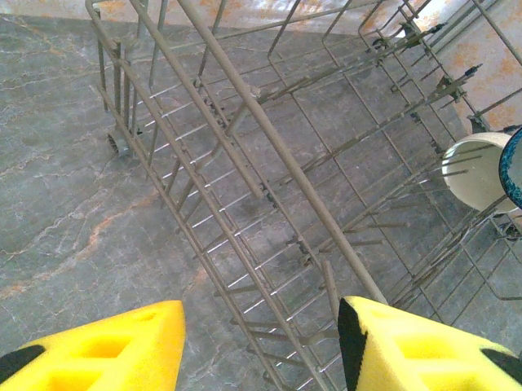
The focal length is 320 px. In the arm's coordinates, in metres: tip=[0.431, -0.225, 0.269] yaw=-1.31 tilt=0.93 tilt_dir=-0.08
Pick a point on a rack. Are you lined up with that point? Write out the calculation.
Rack: pixel (320, 140)
Where the gripper would land if it went straight down: (159, 328)
Offset right in the picture ≈ 0.198 m
Offset up in the picture ≈ 0.253 m
Picture right, in the arm's axes = (cos(yaw), sin(yaw)) = (cos(-1.31), sin(-1.31)) = (0.258, -0.966)
Picture up, in the arm's axes = (-sin(yaw), cos(yaw)) = (0.966, 0.258)
Move = offset right × picture right + offset up × picture up = 0.198 × (0.258, -0.966) + 0.253 × (0.966, 0.258) = (0.295, -0.126) m
New position = tip + move = (0.431, -0.225) + (0.295, -0.126) = (0.726, -0.351) m
Distance to move = √(0.295² + (-0.126)²) = 0.321 m
Lined up (within 0.02 m)? 0.321 ≥ 0.02, so no
